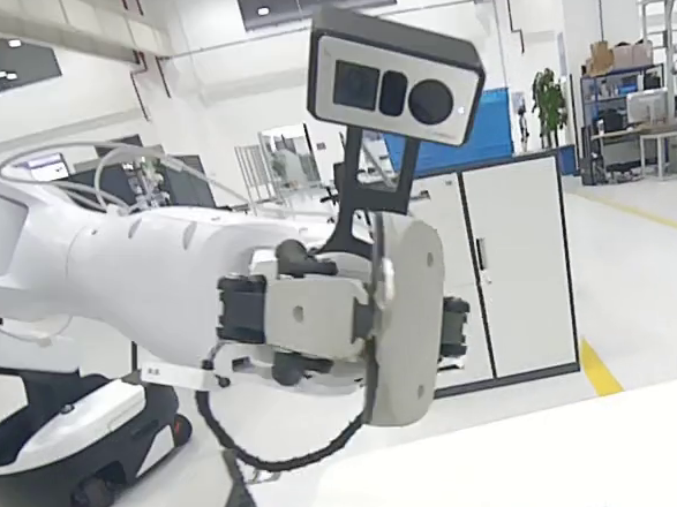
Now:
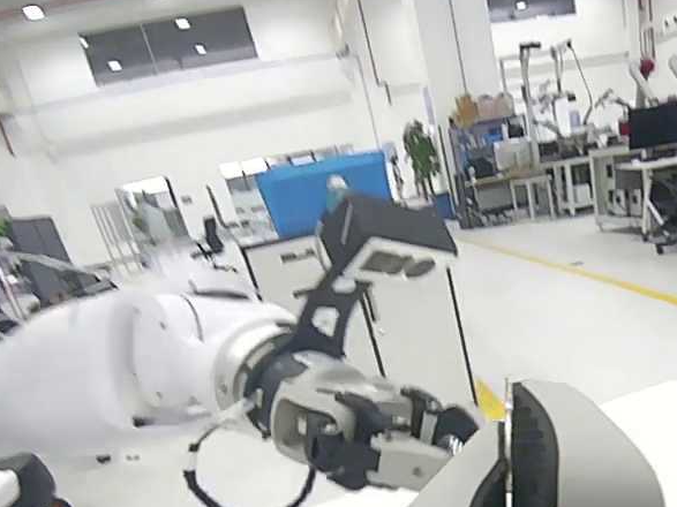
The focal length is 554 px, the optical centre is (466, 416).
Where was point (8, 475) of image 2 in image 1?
[137, 388]
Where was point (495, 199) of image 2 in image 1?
[622, 155]
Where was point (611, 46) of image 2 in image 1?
out of view
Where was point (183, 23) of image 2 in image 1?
out of view
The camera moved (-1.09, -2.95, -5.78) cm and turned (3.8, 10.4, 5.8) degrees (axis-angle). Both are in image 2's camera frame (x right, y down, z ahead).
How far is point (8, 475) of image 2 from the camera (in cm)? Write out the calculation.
In image 1: (137, 388)
Lens distortion: too large to triangulate
Estimated depth ≈ 204.7 cm
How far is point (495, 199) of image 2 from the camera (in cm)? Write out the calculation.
In image 1: (622, 155)
Lens distortion: small
With the camera's turn undone = (622, 155) rotated by (-3.8, -10.4, -5.8) degrees = (491, 197)
Shift in x = 491 − 495 = -4 px, too small to triangulate
Estimated depth ≈ 705.4 cm
